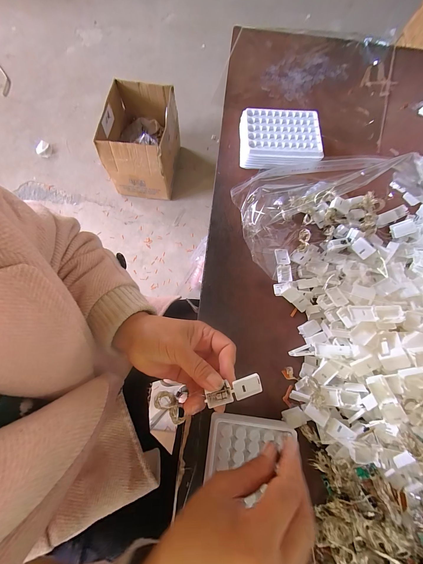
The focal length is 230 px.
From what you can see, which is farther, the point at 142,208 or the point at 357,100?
the point at 142,208

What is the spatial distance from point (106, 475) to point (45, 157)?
152.5 centimetres

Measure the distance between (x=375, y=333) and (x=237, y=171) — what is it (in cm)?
31.5

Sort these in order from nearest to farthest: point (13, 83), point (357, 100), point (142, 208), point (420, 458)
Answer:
point (420, 458) < point (357, 100) < point (142, 208) < point (13, 83)

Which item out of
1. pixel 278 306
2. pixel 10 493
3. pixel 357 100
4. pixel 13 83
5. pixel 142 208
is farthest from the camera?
pixel 13 83

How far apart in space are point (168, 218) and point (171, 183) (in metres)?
0.167

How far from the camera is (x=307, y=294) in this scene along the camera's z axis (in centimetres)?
31.9

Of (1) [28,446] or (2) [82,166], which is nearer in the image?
(1) [28,446]

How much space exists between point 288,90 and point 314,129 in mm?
155

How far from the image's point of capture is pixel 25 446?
157mm

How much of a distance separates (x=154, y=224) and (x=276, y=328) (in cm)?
99.2

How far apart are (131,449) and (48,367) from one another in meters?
0.223

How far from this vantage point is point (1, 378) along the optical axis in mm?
165

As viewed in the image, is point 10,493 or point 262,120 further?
point 262,120

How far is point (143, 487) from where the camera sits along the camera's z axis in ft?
1.068

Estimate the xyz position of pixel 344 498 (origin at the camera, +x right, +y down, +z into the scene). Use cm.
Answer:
(13.4, 21.8, 22.9)

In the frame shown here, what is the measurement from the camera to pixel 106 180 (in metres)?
1.209

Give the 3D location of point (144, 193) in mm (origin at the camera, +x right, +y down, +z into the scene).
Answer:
(-339, -446, 1142)

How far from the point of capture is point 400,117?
1.479 ft

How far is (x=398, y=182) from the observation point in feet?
1.270

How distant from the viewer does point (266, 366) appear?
0.309 metres

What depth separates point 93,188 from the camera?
1211 mm

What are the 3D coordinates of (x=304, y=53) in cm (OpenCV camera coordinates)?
(19.1, -47.1, 46.5)
